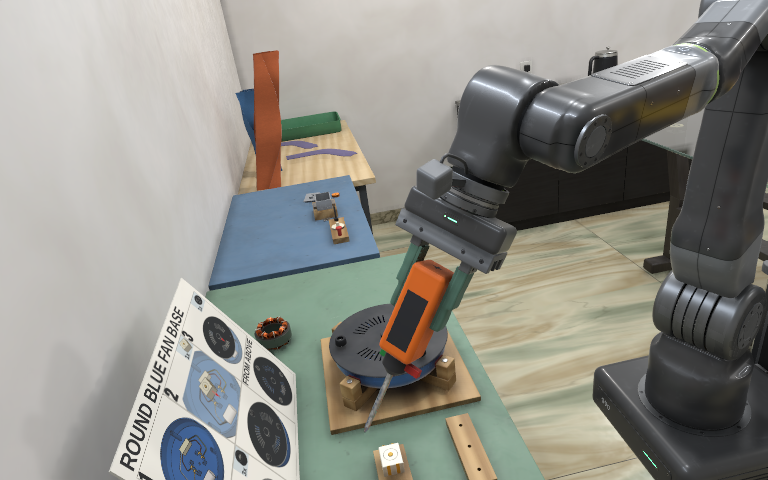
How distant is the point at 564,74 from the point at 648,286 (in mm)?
1633

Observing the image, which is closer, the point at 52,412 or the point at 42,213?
the point at 52,412

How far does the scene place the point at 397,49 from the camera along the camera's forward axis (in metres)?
3.222

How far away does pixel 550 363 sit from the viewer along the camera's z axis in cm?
216.4

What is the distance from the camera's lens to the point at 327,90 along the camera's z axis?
10.663 feet

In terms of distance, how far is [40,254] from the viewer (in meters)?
0.642

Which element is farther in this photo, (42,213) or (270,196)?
(270,196)

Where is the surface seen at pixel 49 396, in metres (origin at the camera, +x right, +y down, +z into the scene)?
(-0.395, 0.185, 0.604)

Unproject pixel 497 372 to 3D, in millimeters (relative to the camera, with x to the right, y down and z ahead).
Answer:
(478, 558, 2155)

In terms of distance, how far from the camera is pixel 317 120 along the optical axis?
3.264 m

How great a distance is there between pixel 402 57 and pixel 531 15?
874 millimetres

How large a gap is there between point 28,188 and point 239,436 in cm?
43.5

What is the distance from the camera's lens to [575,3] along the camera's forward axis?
10.816 feet

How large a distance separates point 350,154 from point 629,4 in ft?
7.378

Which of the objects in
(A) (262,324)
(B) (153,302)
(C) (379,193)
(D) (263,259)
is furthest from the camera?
(C) (379,193)

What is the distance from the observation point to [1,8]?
66.0 centimetres

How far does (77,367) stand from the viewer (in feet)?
2.222

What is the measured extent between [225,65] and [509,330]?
1.954 m

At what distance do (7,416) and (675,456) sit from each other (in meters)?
0.878

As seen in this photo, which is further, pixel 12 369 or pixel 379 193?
pixel 379 193

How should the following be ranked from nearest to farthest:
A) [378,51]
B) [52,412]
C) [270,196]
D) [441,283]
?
1. [441,283]
2. [52,412]
3. [270,196]
4. [378,51]

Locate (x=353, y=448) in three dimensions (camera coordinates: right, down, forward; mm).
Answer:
(-51, 346, 850)

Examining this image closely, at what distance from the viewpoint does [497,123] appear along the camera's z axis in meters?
0.465
